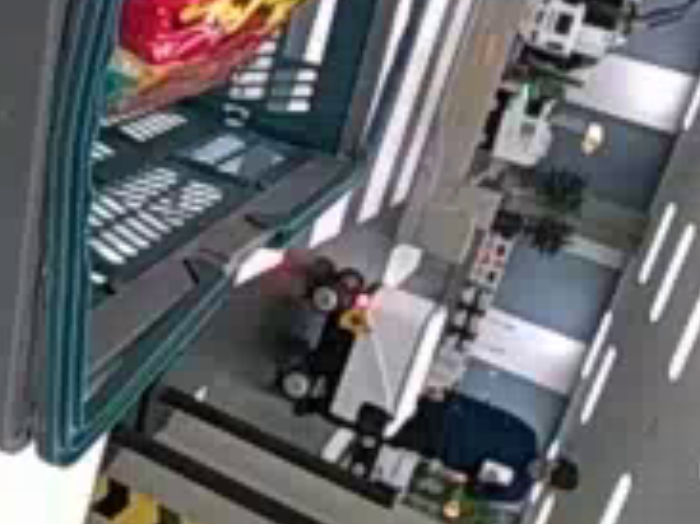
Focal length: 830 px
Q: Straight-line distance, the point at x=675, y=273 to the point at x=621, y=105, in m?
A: 4.74m
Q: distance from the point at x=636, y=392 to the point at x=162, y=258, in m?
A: 10.18m
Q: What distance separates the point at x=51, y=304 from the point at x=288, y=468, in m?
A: 3.06m
